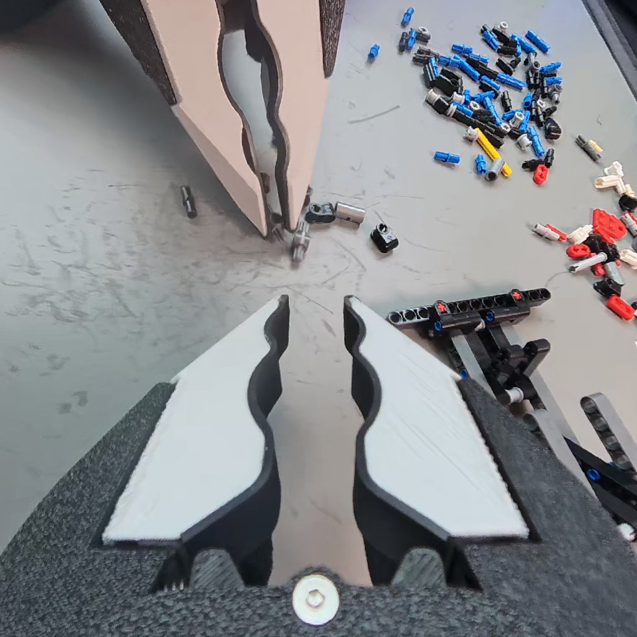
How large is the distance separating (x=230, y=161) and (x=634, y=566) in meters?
0.175

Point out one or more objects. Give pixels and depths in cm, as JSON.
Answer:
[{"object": "grey sleeve", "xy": [348, 212], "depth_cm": 21.7}, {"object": "black connector", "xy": [383, 237], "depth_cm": 21.5}, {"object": "black pin", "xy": [188, 201], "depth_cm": 19.6}]

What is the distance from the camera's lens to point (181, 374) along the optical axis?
0.317 ft

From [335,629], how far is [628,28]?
0.588 meters

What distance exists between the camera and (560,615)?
5.1cm

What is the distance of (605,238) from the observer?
0.892 ft

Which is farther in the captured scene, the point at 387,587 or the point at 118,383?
the point at 118,383

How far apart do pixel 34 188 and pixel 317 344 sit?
14.5cm

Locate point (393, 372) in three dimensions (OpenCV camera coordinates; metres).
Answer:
(0.018, 0.014, 0.097)

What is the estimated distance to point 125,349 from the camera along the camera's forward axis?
0.164 metres

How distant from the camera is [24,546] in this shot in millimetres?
59

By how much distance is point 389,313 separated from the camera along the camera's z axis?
20.6cm

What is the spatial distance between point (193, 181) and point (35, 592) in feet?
0.618

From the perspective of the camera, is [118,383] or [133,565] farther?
[118,383]

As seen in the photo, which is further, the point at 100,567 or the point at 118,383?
the point at 118,383

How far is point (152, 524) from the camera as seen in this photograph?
6.3 cm

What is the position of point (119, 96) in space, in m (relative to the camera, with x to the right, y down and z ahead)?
(-0.104, -0.114, 0.217)

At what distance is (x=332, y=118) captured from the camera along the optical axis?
25.4cm
